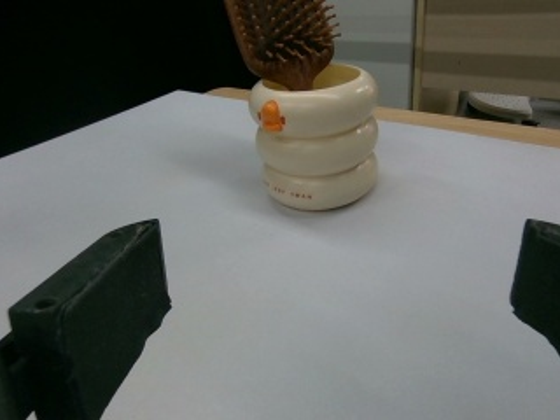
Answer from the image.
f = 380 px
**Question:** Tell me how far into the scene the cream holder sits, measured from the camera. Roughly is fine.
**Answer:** Roughly 27 centimetres.

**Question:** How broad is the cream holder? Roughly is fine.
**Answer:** Roughly 10 centimetres.

